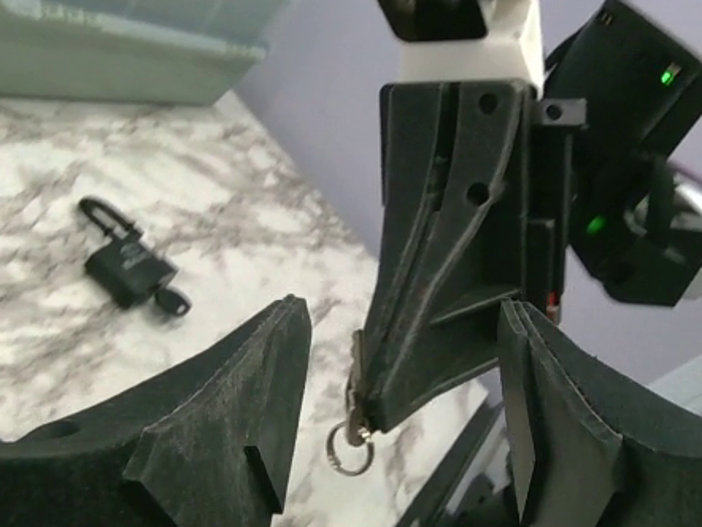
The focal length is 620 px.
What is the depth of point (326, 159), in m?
0.92
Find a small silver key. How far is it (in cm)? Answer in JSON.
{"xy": [354, 378], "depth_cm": 18.3}
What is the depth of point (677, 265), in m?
0.33
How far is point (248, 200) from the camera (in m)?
0.73
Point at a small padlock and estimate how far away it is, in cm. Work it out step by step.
Location: (132, 269)
Edge pixels: (101, 286), (145, 244)
Apparent size = √((145 − 101)² + (286 − 244)²) = 61 px
Actual size ≈ 4.7 cm
Depth = focal length × actual size / apparent size = 620 × 4.7 / 61 = 47.8 cm
